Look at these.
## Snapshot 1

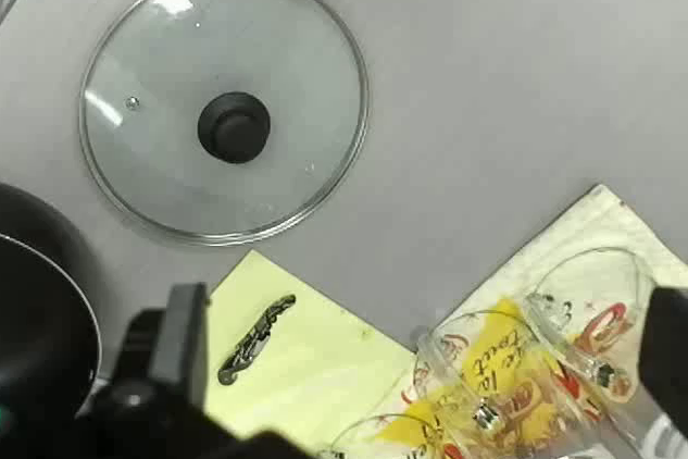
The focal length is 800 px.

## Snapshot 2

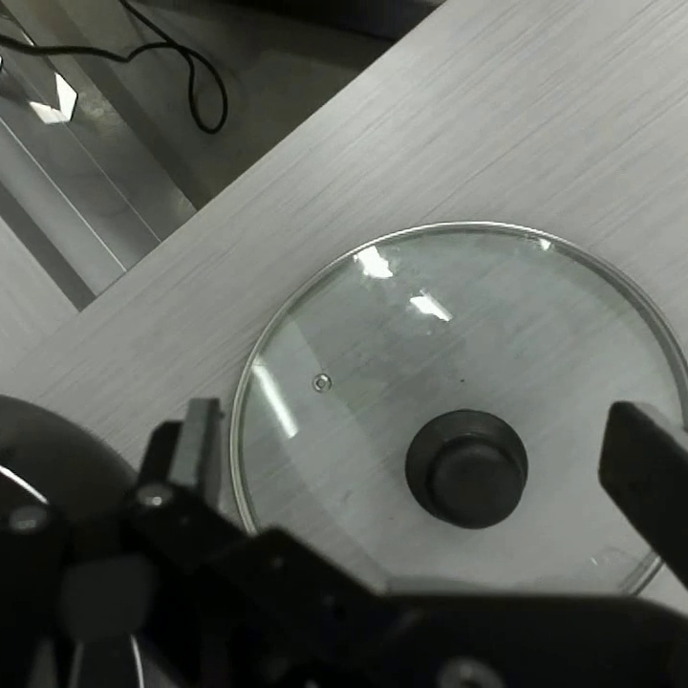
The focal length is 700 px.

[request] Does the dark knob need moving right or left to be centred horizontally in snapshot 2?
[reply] left
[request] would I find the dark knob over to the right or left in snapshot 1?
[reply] left
